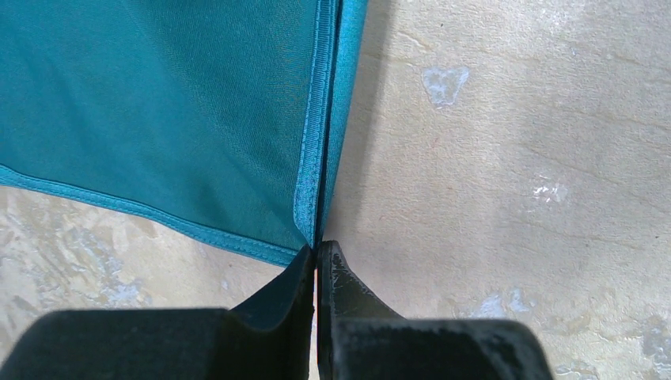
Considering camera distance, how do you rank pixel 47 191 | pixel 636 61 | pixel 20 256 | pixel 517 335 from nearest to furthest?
pixel 517 335 → pixel 636 61 → pixel 47 191 → pixel 20 256

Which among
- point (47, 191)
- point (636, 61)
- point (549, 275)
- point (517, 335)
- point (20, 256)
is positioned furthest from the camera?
point (20, 256)

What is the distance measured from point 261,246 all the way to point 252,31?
0.313ft

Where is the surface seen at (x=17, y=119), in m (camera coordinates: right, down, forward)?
(-0.161, -0.037, 0.168)

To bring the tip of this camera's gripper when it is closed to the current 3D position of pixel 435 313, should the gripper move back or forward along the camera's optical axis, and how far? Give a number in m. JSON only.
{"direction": "forward", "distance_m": 0.020}

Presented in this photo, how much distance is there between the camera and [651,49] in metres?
0.12

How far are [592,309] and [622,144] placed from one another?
0.253 feet

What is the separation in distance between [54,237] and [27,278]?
0.137ft

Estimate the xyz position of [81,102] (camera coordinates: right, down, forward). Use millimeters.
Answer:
(-123, -43, 159)

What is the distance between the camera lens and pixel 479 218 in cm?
14.9

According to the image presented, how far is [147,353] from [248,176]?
0.13 meters

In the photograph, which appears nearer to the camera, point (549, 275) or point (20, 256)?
point (549, 275)

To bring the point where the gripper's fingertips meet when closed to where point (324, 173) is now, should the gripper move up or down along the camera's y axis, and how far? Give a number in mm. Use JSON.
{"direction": "up", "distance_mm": 33}

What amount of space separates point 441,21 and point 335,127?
0.182 ft

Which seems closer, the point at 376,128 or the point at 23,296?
the point at 376,128

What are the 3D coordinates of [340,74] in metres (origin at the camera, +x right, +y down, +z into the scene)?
(0.000, -0.046, 0.131)

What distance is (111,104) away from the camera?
0.513 ft

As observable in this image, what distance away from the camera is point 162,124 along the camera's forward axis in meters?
0.15

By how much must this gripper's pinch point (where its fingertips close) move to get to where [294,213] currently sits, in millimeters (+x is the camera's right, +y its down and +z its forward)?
(-13, -16, 4)

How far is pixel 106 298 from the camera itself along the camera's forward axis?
20.2 cm

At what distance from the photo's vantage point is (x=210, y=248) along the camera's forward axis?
0.583 ft

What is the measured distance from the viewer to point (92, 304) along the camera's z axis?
206 millimetres

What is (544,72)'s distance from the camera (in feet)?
0.41

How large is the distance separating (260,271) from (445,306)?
0.10 m

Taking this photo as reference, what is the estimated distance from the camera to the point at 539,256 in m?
0.15

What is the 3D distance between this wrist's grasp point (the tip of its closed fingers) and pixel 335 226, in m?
0.02
